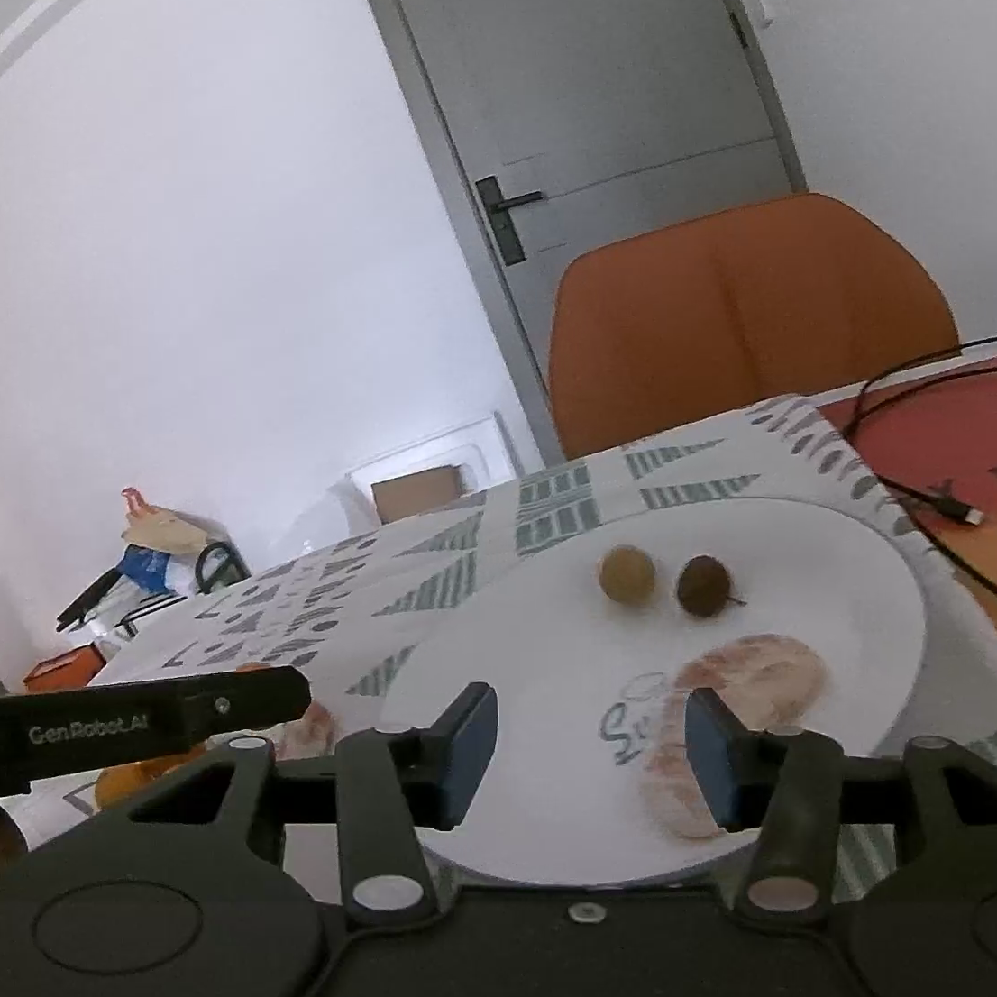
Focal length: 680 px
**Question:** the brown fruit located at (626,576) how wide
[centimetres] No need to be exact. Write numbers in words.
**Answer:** three centimetres

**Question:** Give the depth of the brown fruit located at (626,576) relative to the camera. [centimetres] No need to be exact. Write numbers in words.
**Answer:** thirty centimetres

